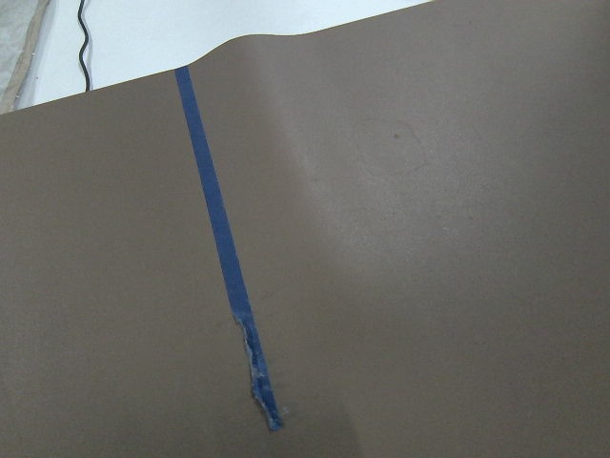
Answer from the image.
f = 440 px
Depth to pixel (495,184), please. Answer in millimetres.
260 millimetres
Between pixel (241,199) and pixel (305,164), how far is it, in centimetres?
4.6 centimetres
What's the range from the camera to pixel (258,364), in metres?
0.218 metres
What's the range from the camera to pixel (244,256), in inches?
9.8 inches
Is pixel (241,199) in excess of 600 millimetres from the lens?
nope
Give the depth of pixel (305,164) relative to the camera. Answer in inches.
10.9 inches
